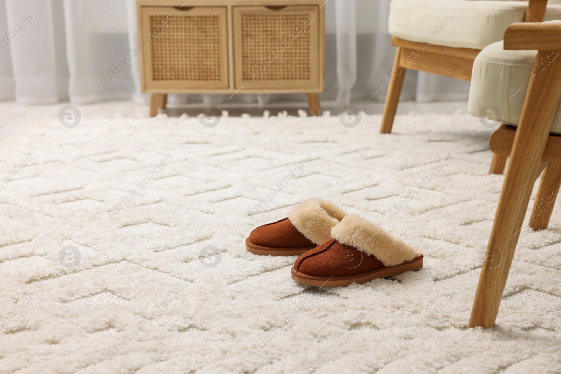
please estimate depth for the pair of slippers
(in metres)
1.54 m.
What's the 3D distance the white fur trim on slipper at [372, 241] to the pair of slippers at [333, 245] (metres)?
0.08 m.
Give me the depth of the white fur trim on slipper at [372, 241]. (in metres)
1.53 m.
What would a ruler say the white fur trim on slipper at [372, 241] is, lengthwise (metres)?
0.16 m.
